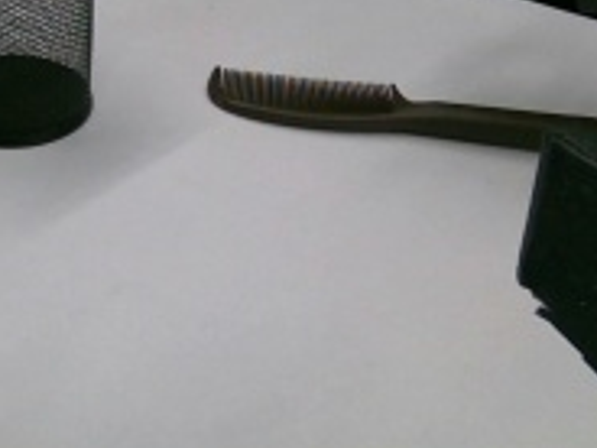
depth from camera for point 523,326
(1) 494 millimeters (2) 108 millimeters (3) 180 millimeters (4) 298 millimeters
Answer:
(4)
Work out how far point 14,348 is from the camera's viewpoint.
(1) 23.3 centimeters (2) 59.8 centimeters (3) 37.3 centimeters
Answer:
(1)
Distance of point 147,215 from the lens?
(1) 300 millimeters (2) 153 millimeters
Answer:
(1)
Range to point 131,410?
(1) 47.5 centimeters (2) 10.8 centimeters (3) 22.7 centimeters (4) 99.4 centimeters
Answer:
(3)
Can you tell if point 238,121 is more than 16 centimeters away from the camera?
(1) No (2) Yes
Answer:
(2)
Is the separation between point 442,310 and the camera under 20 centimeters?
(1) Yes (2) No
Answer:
(2)
